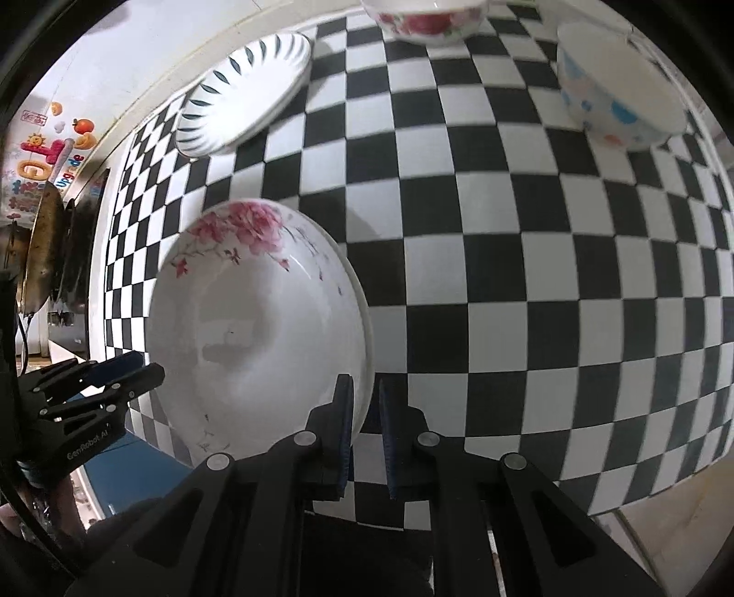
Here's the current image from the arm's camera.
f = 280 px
Q1. Find a blue-striped plate and give the pixel. Not visible? Then just say 'missing'.
A1. [243, 92]

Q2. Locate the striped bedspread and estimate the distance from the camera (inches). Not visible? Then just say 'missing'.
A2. missing

